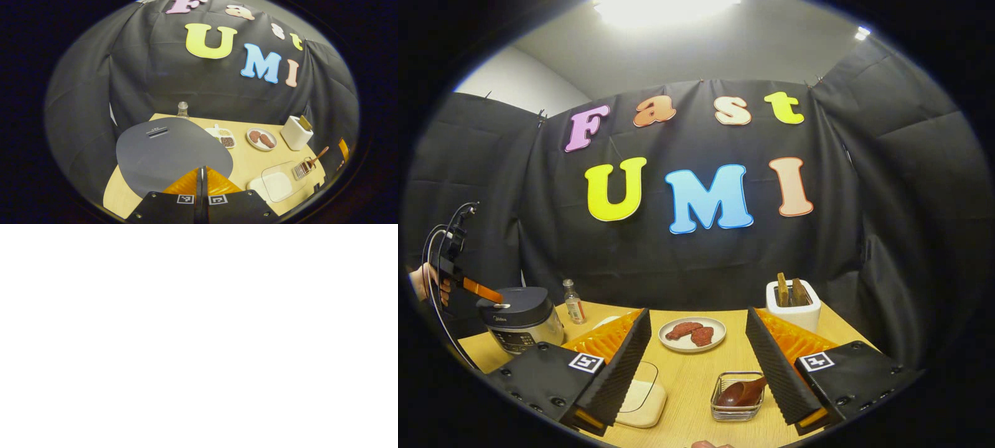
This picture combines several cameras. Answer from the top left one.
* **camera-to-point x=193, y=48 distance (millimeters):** 549
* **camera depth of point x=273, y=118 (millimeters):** 822
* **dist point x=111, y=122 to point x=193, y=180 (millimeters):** 738
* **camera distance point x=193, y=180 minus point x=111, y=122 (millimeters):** -438
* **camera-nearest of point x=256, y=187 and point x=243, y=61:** point x=256, y=187
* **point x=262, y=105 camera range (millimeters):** 754
